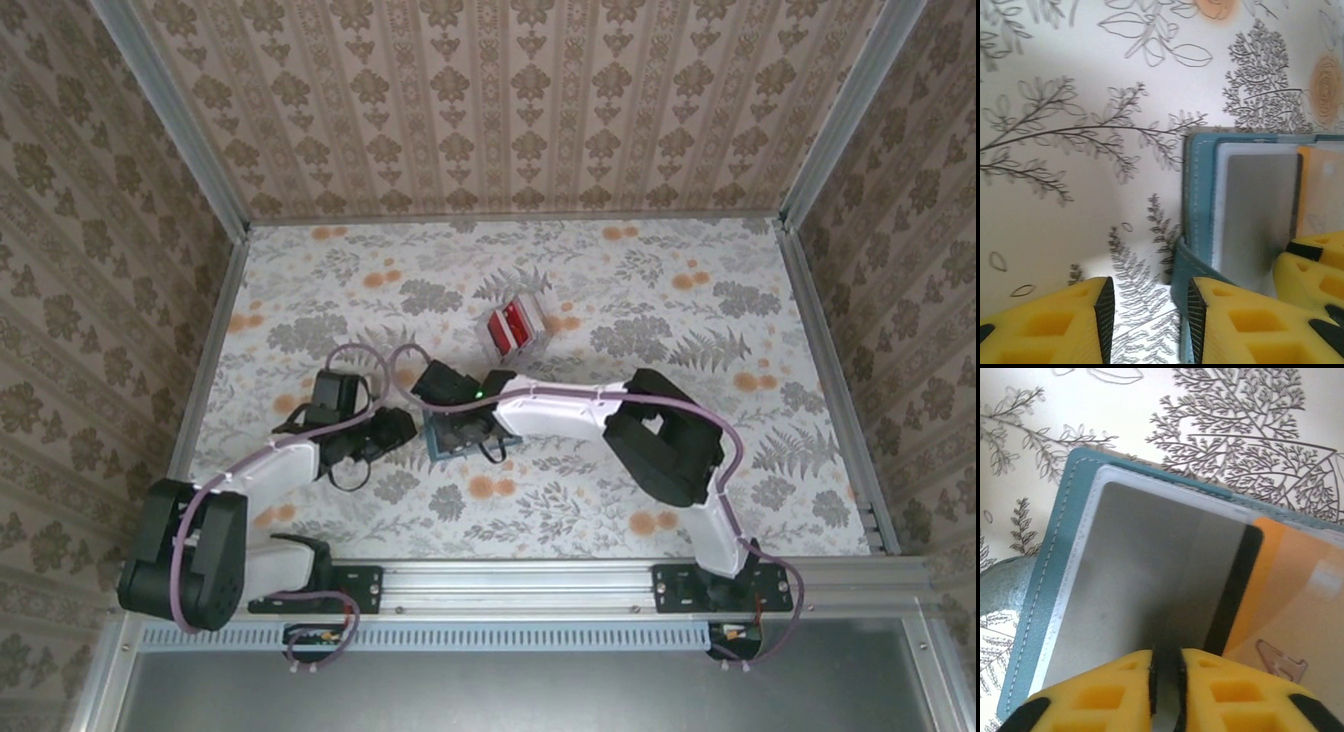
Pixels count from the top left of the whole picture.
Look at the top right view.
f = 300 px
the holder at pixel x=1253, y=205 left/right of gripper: right
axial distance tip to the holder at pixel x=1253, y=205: 5.0 centimetres
